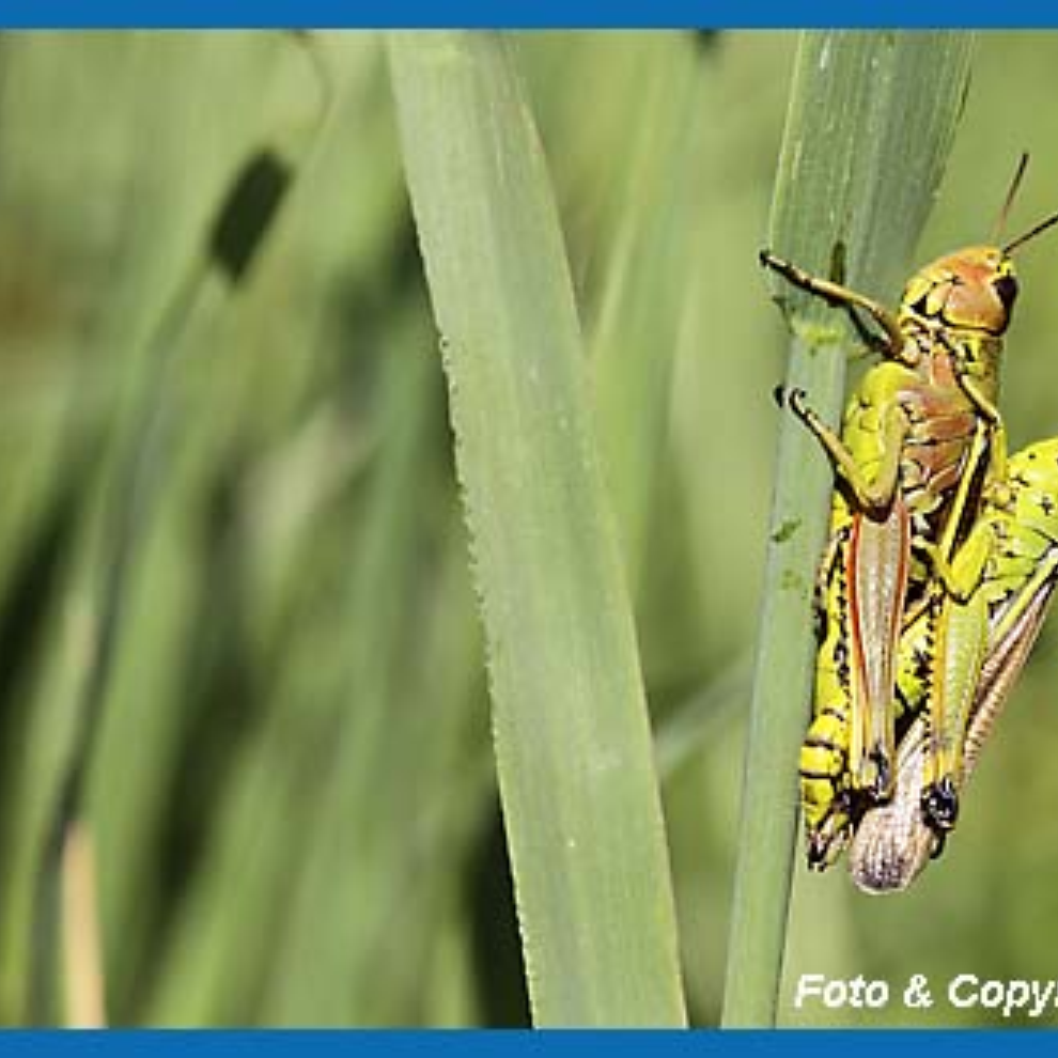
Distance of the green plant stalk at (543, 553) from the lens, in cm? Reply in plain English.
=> Looks like 13.3 cm.
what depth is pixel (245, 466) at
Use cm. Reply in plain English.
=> 19.4 cm or so.
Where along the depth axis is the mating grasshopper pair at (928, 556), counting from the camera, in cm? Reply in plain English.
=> It's about 15.9 cm away.
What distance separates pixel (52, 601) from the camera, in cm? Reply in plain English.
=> Roughly 18.1 cm.
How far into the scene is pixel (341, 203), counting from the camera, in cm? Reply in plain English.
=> 18.9 cm, roughly.
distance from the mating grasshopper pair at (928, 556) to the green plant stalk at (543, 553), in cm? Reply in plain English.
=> Roughly 3.2 cm in a straight line.
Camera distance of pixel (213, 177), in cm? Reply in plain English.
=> Depth: 17.1 cm.
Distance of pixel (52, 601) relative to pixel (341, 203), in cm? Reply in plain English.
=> Roughly 3.1 cm in a straight line.
